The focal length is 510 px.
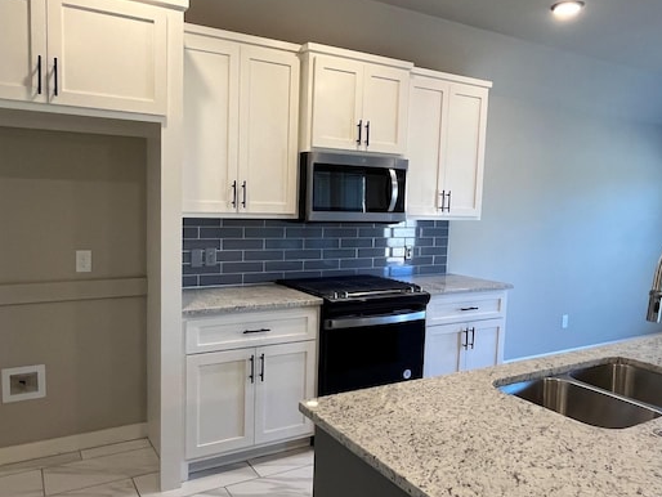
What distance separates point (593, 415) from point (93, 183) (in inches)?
99.7

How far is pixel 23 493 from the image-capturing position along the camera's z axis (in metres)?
2.36

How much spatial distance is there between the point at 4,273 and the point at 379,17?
110 inches

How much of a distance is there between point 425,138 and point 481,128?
0.50 meters

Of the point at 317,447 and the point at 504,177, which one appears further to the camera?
the point at 504,177

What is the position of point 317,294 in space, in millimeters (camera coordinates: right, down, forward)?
(-78, 256, 2850)

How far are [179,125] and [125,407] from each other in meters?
1.69

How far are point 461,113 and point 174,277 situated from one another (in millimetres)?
2285

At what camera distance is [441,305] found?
3.30 metres

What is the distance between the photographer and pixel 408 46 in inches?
144

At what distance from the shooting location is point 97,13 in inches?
84.3

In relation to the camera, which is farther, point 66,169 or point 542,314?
point 542,314

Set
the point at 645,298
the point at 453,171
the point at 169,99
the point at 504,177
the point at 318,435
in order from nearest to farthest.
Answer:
the point at 318,435, the point at 169,99, the point at 453,171, the point at 504,177, the point at 645,298

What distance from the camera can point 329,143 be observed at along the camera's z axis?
2.96 m

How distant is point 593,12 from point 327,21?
6.03 feet

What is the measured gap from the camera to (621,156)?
5.13m

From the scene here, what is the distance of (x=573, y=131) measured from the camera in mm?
4705

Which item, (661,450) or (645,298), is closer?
(661,450)

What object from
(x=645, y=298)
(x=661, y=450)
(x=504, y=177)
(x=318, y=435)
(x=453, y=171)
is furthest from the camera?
(x=645, y=298)

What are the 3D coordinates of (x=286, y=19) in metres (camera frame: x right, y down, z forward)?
(-0.28, -1.41, 3.14)

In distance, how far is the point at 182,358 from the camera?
8.07ft

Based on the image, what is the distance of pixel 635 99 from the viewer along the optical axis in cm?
509

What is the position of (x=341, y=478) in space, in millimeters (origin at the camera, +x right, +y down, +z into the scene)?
(27, 590, 1308)
